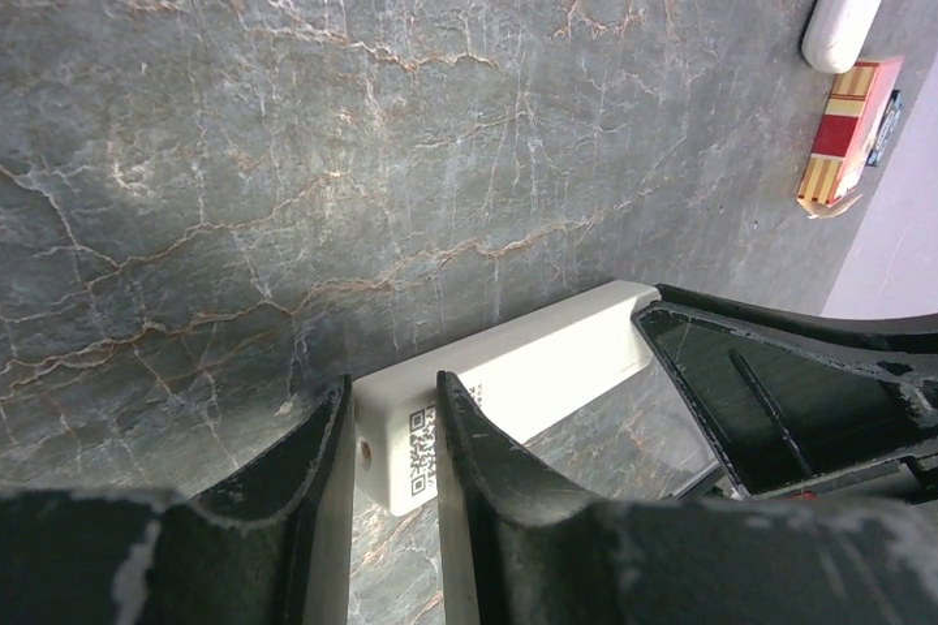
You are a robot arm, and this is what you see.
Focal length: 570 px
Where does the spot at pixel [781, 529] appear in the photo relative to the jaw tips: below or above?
In the photo, the spot at pixel [781, 529] is below the jaw tips.
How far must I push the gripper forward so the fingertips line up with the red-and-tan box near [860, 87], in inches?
9.8 in along the approach axis.
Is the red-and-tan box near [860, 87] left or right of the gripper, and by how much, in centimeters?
Around 29.0 cm to the right.
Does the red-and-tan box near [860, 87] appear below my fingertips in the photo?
No.
